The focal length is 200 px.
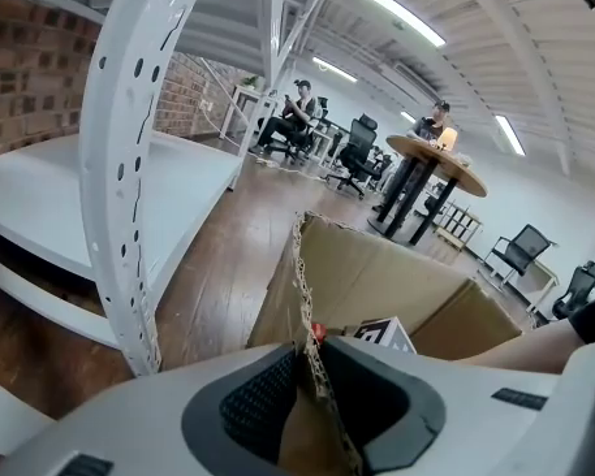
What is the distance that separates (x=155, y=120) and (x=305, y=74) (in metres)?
4.83

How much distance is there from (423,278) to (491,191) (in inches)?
215.57

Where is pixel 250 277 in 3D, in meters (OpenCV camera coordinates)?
(-0.133, 0.112, 0.544)

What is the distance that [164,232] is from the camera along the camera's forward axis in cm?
27.9

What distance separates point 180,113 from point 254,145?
1.68 m

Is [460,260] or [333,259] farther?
[460,260]

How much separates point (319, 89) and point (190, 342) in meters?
5.70

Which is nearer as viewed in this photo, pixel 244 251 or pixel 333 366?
pixel 333 366

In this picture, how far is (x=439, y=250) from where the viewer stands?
239.7 cm

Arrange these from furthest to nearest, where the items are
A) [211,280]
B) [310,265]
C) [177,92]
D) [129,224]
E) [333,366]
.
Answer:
[177,92], [211,280], [310,265], [129,224], [333,366]

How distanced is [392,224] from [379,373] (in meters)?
1.70

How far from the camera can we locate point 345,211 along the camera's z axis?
5.780ft

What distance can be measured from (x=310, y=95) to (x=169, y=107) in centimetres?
233.3

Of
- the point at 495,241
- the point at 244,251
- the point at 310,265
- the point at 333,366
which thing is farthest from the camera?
the point at 495,241

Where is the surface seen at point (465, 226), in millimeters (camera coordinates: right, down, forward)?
(3509, -237, 3312)

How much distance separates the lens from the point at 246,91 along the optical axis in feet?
7.58

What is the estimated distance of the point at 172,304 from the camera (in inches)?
14.57

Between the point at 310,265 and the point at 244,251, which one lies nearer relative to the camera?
the point at 310,265

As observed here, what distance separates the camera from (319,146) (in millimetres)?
4605

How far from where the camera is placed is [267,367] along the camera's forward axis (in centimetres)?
7.8

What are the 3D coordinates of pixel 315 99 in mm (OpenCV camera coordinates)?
(255, -2167, 2690)

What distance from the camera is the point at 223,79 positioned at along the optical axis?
5.692 feet

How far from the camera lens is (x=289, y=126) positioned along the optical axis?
269.8 centimetres
